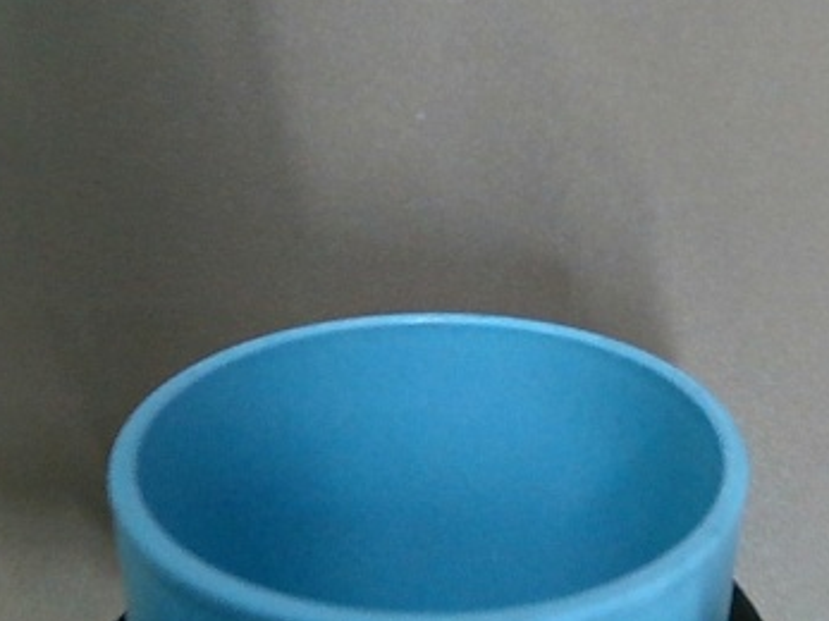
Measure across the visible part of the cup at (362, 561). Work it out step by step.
Real size ≈ 6.8 cm
Edge pixels: (120, 561), (732, 561)
Apparent size = 732 − 120 = 612 px
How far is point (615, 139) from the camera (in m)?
0.175
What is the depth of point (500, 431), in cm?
15.2
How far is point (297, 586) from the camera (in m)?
0.148
